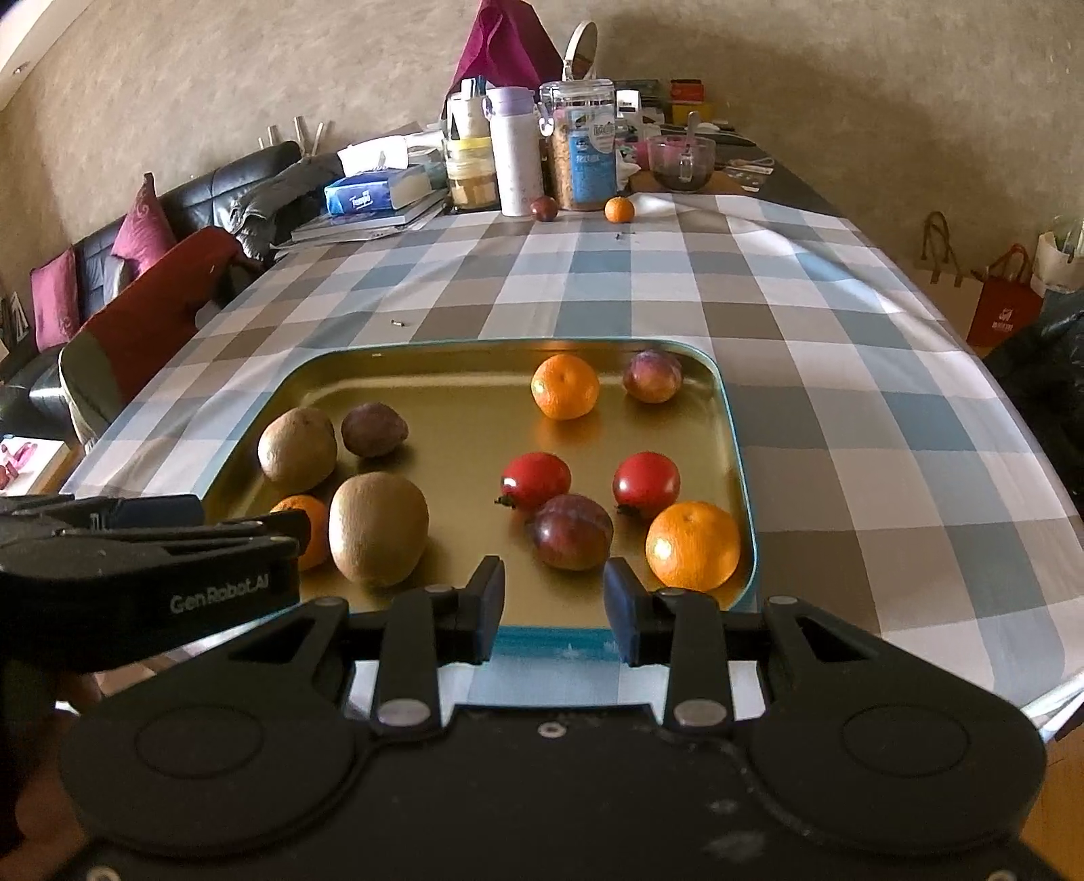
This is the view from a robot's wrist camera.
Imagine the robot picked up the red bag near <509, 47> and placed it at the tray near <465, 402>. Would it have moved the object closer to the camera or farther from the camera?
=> Closer.
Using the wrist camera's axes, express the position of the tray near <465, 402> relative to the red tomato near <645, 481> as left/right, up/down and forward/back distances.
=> Left: 107 mm, then up: 47 mm, then forward: 96 mm.
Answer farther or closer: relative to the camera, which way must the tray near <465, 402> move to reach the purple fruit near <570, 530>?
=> Closer.
